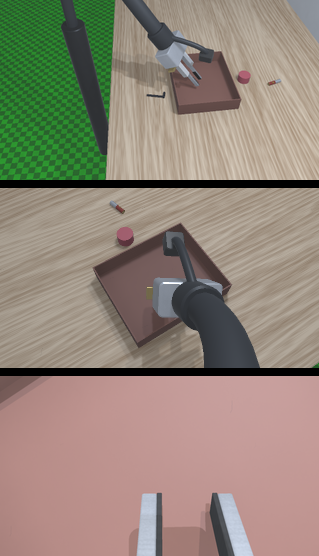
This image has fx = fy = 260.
the spot at pixel 59,505 camera depth - 13.3 cm
depth at the spot at pixel 51,503 - 13.4 cm
distance the tray at 155,445 to the spot at pixel 51,503 - 6.0 cm
the tray at 155,445 camera depth - 12.4 cm
camera range to the spot at pixel 187,481 - 12.2 cm
range to the spot at pixel 236,453 - 11.8 cm
the spot at pixel 38,491 camera depth - 13.5 cm
